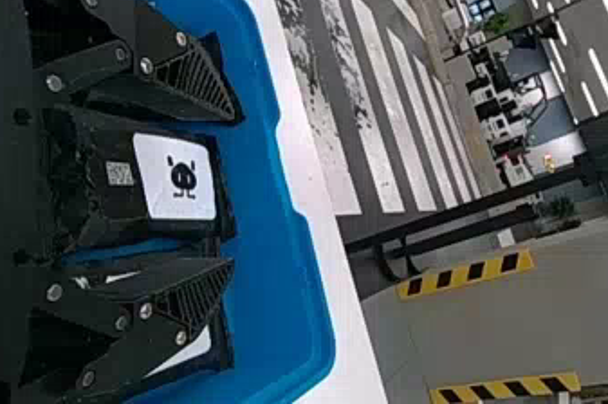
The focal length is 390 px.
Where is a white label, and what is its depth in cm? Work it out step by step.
Pixel: (172, 159)
Edge pixels: (170, 139), (179, 218)
Span in pixels = √((179 - 170)² + (218 - 139)²) = 80 px
Actual span ≈ 5.4 cm
Depth = focal length · actual span / span in pixels = 390 · 5.4 / 80 = 26.3 cm
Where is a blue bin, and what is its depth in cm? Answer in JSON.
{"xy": [284, 343], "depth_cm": 28.5}
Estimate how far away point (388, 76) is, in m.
3.892
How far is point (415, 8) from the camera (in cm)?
661.3
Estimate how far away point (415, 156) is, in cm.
378.8
